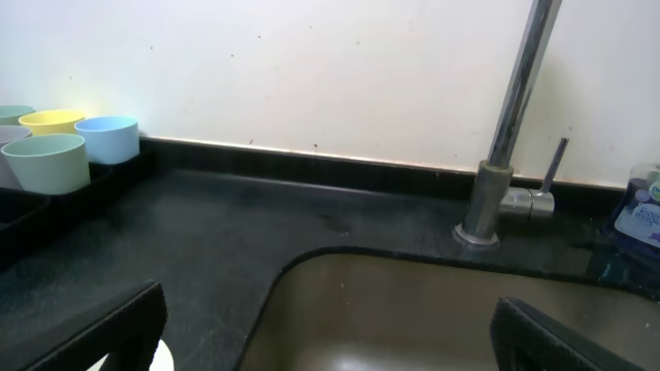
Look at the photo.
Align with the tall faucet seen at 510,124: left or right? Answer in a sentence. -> To grasp the tall faucet seen at 510,124, the jaws have to slide right.
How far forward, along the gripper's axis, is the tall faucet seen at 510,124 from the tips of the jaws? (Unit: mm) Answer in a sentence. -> The forward distance from the fingertips along the tool axis to the tall faucet seen at 510,124 is 270 millimeters.
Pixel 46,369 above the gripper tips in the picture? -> No.
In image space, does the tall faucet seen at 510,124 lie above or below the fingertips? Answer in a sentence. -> The tall faucet seen at 510,124 appears above the fingertips in the picture.
